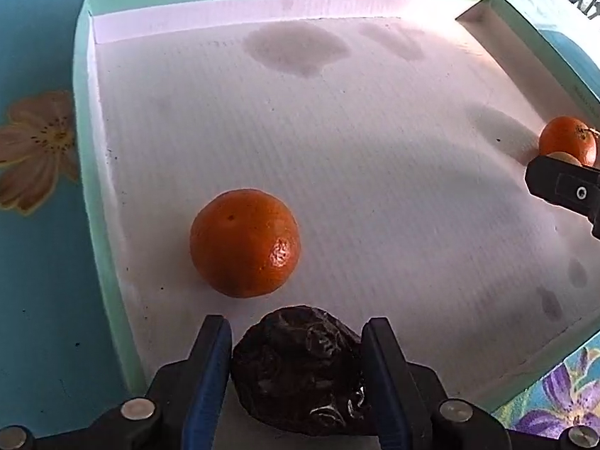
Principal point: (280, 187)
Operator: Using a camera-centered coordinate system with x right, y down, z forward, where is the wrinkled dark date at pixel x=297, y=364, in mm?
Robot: (2, 39, 107)
